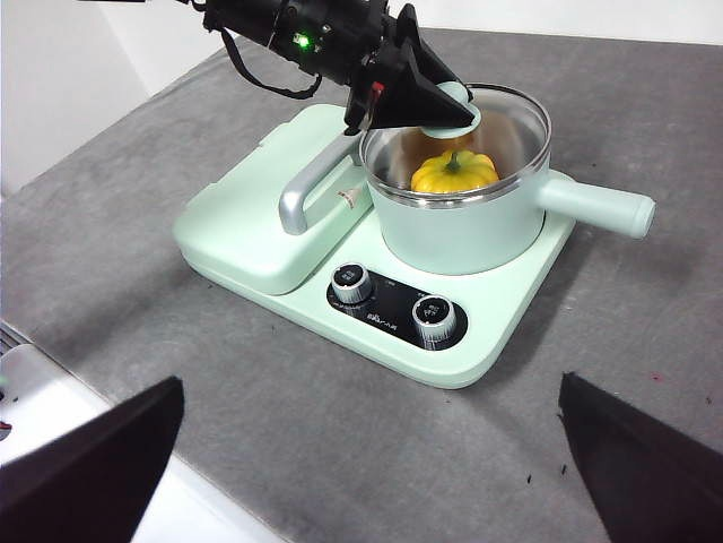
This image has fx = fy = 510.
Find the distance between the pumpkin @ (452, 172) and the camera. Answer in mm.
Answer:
about 448 millimetres
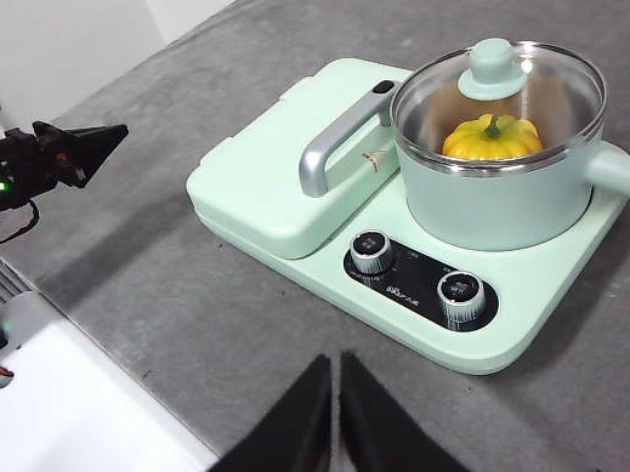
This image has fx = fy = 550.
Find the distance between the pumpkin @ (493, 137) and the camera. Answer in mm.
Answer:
about 435 millimetres
